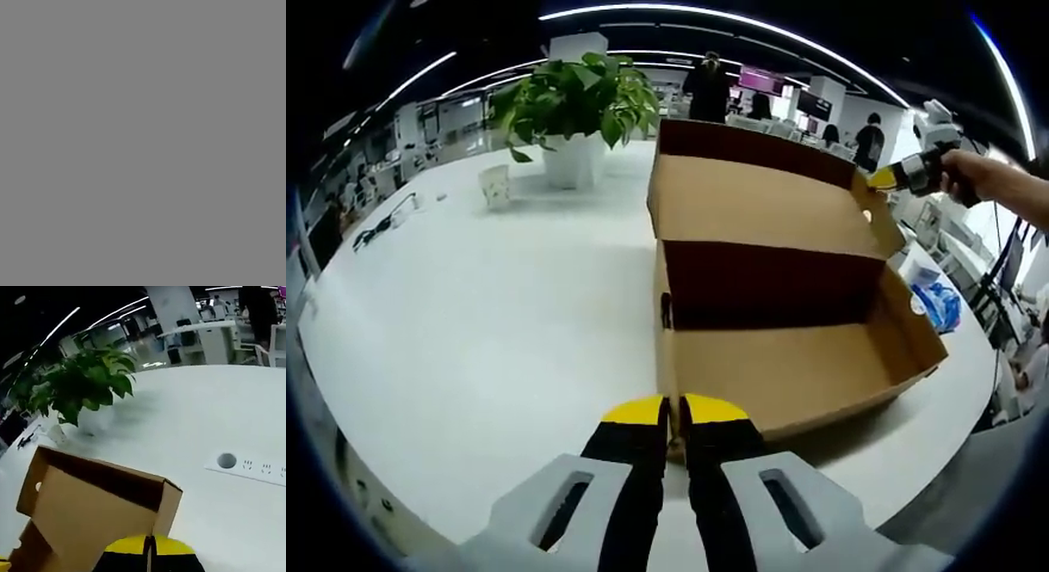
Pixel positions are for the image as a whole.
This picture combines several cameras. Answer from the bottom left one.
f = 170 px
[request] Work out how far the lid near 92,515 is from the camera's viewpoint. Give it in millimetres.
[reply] 181 millimetres
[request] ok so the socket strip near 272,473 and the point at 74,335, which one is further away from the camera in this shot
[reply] the point at 74,335
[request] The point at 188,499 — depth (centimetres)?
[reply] 28.6 centimetres
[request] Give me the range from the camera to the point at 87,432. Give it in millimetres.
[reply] 622 millimetres
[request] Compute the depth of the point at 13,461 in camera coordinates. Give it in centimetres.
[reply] 84.3 centimetres
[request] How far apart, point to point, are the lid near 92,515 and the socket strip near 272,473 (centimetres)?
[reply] 32.0 centimetres
